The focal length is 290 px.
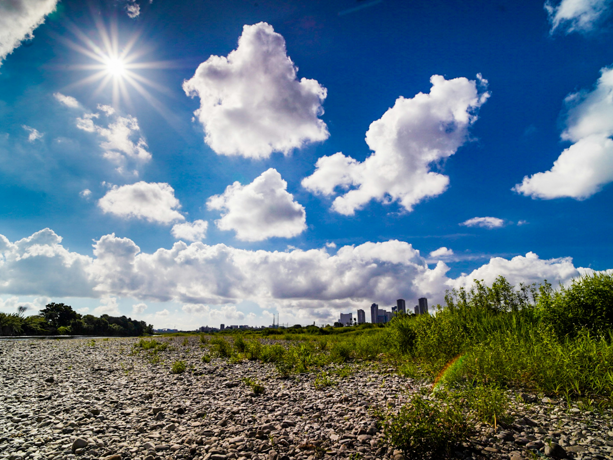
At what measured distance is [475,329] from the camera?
12.4 m

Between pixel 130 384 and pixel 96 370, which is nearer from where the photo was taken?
pixel 130 384

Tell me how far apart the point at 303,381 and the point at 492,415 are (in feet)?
20.8

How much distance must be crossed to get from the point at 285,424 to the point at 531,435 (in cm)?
470

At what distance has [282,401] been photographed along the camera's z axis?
8.29 metres

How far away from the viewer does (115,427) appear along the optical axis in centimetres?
690

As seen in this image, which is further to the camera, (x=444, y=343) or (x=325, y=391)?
(x=444, y=343)

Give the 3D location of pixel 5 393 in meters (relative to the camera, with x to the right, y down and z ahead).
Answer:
(-10.75, 5.86, 9.73)

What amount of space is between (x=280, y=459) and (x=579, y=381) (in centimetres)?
679

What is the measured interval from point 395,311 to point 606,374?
9566 mm

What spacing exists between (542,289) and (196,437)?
11.5m

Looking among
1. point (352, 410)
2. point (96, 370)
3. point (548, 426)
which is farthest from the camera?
point (96, 370)

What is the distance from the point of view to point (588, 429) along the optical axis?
5.18 metres

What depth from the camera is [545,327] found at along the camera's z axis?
929 centimetres

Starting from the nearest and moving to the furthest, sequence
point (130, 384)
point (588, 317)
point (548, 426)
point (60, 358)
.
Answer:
point (548, 426), point (588, 317), point (130, 384), point (60, 358)

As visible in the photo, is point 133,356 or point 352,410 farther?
point 133,356

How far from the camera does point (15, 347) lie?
24041mm

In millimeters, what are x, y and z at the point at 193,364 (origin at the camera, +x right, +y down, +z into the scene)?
(-6070, 7255, 15008)

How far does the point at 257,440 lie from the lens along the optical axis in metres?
5.86

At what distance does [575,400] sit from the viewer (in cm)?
636

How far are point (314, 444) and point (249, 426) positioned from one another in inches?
72.7

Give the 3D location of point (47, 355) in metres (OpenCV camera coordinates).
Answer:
(-17.95, 8.79, 19.03)

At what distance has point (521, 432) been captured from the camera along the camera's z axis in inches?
209
